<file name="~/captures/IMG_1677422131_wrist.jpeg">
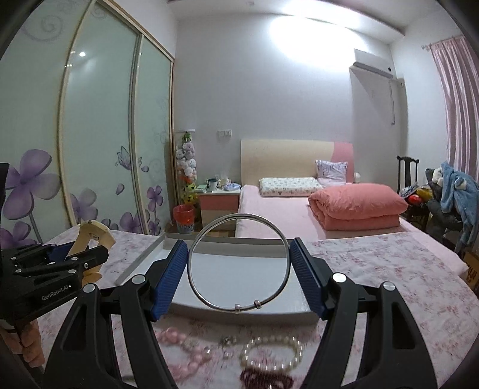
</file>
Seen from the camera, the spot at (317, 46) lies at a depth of 1.76 m.
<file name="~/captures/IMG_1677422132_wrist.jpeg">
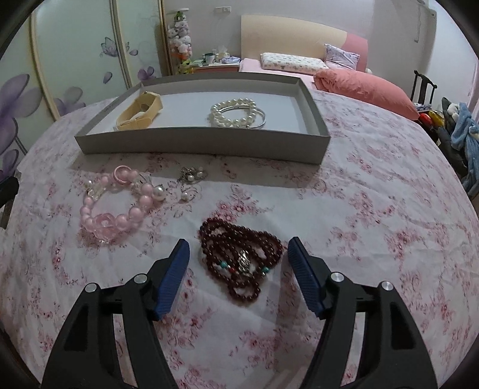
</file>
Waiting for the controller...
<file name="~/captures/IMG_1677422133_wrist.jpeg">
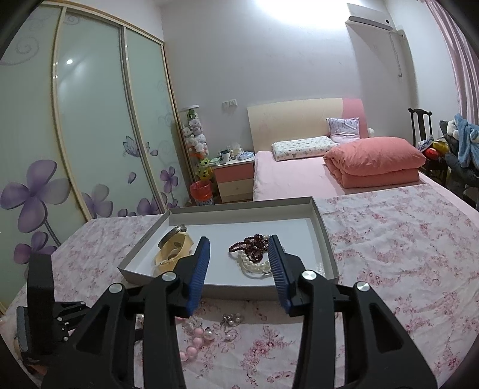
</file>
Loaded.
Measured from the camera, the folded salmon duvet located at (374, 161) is 0.88 m away.
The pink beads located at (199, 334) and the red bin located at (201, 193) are 1.89 m apart.
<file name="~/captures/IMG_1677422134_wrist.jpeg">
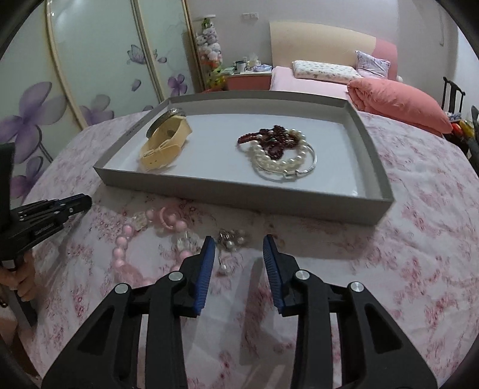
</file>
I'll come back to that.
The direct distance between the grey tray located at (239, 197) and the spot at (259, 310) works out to 0.08 m.
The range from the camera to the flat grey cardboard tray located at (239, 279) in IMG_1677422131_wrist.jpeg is 0.31 m.
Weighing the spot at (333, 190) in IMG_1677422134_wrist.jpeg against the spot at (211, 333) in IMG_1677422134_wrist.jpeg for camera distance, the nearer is the spot at (211, 333) in IMG_1677422134_wrist.jpeg.
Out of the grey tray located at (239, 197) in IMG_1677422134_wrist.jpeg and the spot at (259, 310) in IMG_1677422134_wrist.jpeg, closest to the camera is the spot at (259, 310) in IMG_1677422134_wrist.jpeg.
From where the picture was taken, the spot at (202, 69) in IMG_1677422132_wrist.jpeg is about 1.52 m away.
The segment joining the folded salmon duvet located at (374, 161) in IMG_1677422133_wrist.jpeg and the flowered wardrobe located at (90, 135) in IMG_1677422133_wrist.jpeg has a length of 1.81 m.
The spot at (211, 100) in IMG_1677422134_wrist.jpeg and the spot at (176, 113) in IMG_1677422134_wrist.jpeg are 0.10 m apart.
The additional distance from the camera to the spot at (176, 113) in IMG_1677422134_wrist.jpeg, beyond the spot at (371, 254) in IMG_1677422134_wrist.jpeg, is 0.11 m.
